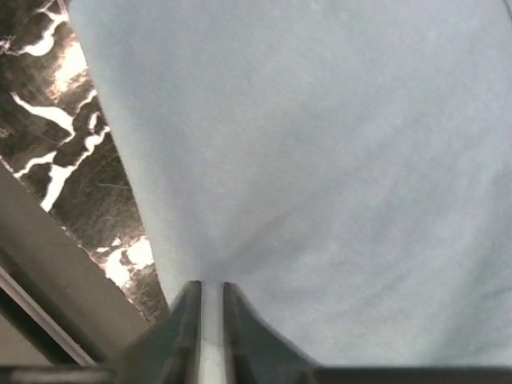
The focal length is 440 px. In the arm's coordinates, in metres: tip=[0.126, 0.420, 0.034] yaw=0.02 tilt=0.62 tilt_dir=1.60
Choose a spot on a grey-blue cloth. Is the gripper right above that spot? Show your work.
Grey-blue cloth: pixel (341, 135)
Where the gripper would land: (211, 274)
Offset right in the image: about 0.047 m
Offset up in the image: about 0.051 m
Image right, in the arm's axes = (cos(yaw), sin(yaw)) = (cos(0.02), sin(0.02)) = (1.000, 0.020)
Image up, in the arm's axes = (-sin(yaw), cos(yaw)) = (-0.020, 1.000)
Move = offset right * image right + offset up * image up = 0.047 * (1.000, 0.020) + 0.051 * (-0.020, 1.000) = (0.046, 0.052) m
Target = tip + move = (0.126, 0.420) + (0.046, 0.052) = (0.172, 0.472) m
Distance to move = sqrt(0.046^2 + 0.052^2) = 0.069 m
Lined up (within 0.02 m)? 0.069 >= 0.02, so no
